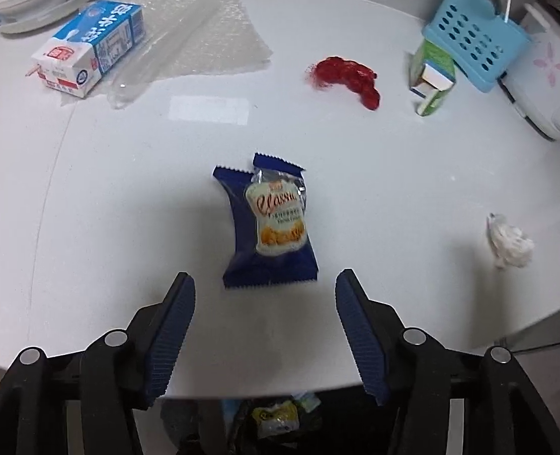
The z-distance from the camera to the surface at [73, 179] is 203 millimetres.
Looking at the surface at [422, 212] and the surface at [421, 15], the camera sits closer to the surface at [422, 212].
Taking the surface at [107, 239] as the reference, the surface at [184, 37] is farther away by 83 millimetres.
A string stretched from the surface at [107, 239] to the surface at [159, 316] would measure 142 millimetres.
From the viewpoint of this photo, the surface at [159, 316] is 84 millimetres away.
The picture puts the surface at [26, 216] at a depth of 182 millimetres.
